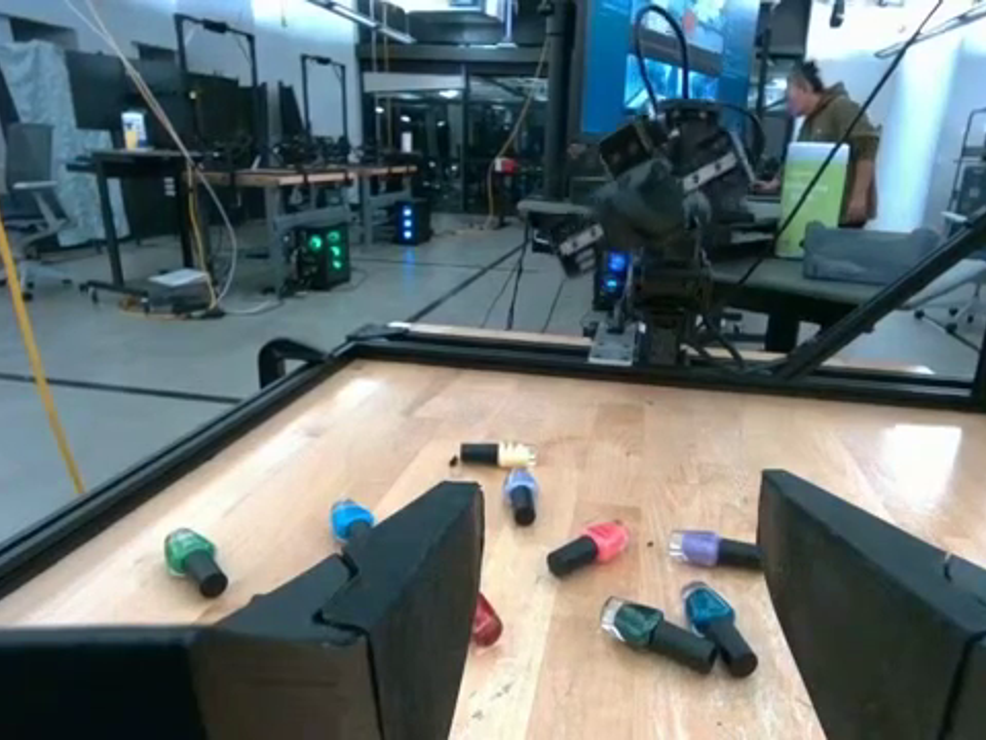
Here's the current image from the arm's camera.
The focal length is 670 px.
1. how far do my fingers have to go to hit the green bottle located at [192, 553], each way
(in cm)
22.2cm left, 17.1cm down and 22.7cm forward, gripper frame.
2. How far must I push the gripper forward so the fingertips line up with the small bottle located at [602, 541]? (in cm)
Approximately 26.3cm.
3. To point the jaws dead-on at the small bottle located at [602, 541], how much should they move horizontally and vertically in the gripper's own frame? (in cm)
You'd move 1.8cm right and 18.5cm down.
